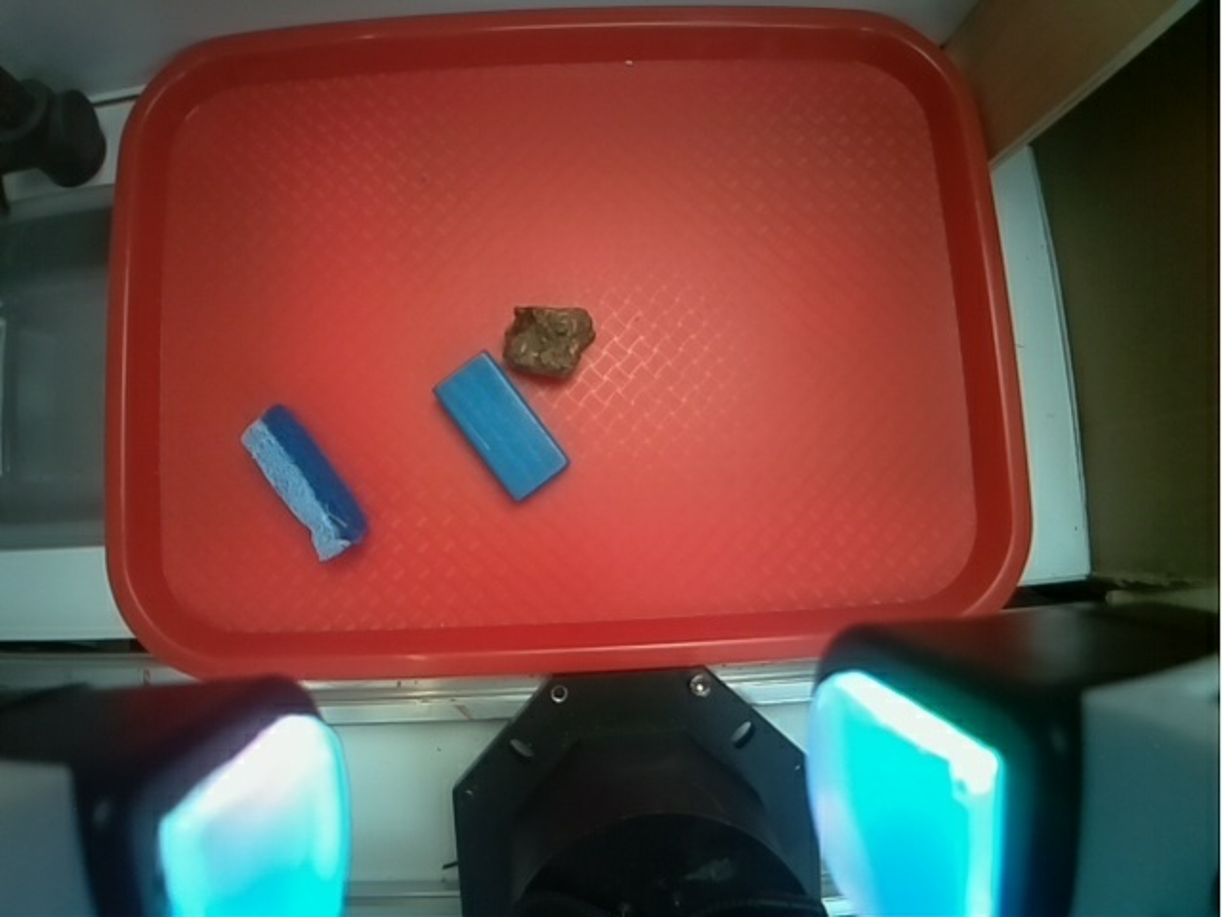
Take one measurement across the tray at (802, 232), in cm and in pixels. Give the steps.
Physical size ~ 40.3 cm
Edge pixels: (108, 364), (1009, 318)
Size in the image = sqrt((1009 - 108)**2 + (364 - 318)**2) = 902 px
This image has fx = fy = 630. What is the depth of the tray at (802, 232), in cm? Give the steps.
Depth = focal length * physical size / size in the image = 630 * 40.3 / 902 = 28.1 cm
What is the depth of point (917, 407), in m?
0.277
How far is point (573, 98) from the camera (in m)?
0.289
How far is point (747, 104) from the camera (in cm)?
29.0
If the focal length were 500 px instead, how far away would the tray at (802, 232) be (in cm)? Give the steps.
Depth = focal length * physical size / size in the image = 500 * 40.3 / 902 = 22.3 cm
